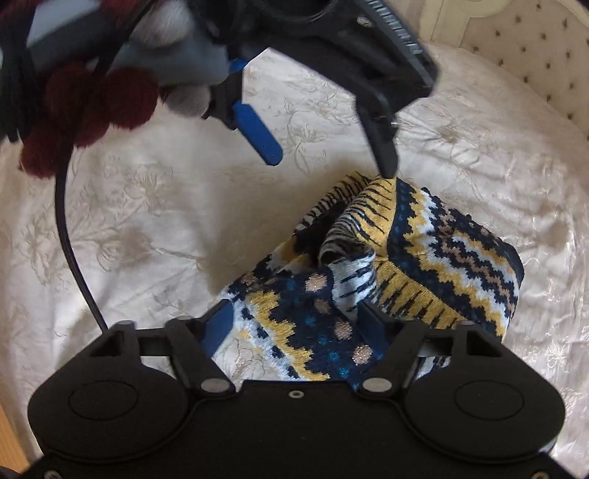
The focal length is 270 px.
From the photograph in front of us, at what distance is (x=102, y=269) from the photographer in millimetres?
193

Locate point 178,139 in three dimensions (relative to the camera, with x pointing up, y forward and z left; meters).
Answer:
(0.127, 0.299, 0.148)

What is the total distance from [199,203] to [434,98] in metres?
0.62

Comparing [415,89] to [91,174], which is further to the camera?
[91,174]

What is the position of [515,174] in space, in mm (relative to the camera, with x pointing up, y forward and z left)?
(140, 423, -449)

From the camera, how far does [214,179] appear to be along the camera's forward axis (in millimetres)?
280

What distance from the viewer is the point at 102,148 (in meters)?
0.26

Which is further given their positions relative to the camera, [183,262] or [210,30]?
[183,262]

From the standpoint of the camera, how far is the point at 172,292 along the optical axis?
0.20 metres

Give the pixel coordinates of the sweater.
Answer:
(317, 313)

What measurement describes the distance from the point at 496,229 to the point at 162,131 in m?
0.46

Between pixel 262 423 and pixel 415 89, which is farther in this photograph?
pixel 415 89

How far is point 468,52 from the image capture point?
3.253ft

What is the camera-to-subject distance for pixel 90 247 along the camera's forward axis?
19.7 cm

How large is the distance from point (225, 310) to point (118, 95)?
0.321 ft

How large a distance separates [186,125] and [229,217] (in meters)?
0.16

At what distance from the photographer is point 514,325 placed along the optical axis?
0.744ft

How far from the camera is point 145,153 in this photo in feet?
0.91
